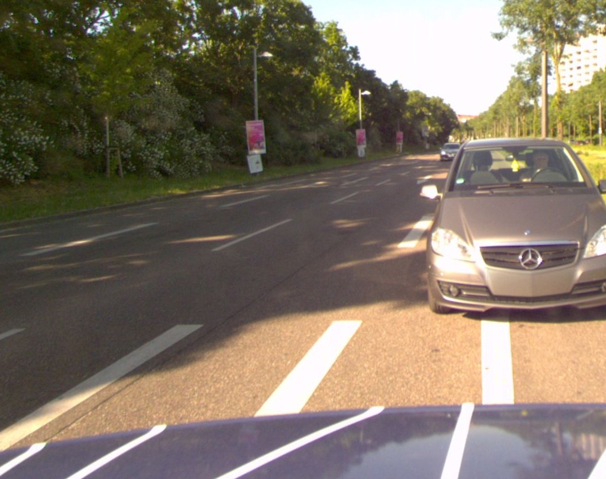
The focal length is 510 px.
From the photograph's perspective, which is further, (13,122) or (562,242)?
(13,122)

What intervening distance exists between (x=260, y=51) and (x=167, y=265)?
2294cm

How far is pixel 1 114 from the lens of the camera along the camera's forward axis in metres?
19.4

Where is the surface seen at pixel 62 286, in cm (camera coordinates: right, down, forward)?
(-281, 50, 802)

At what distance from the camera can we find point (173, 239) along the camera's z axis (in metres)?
11.0

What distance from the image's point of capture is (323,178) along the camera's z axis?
2644cm

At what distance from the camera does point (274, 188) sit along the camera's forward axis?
890 inches

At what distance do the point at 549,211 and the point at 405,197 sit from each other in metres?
11.5

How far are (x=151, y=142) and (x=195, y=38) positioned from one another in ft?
31.4

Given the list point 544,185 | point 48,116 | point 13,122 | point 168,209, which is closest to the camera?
point 544,185

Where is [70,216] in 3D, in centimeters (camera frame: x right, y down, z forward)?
(-537, -73, 1539)

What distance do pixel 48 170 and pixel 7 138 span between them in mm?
1420

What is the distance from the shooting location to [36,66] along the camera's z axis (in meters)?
21.2

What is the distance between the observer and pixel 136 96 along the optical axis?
2514 centimetres

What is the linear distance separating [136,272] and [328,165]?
28417 millimetres

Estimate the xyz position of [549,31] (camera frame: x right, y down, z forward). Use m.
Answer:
(9.51, -8.05, 17.65)

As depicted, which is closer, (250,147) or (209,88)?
(250,147)

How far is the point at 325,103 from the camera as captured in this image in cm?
4093

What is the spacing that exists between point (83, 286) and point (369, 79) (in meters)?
57.7

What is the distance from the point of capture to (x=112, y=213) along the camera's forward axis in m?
16.4

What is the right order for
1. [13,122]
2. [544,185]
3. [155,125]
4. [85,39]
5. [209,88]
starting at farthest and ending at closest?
[209,88] > [155,125] > [85,39] > [13,122] > [544,185]

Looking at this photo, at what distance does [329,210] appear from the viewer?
1379 centimetres

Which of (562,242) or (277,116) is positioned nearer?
(562,242)
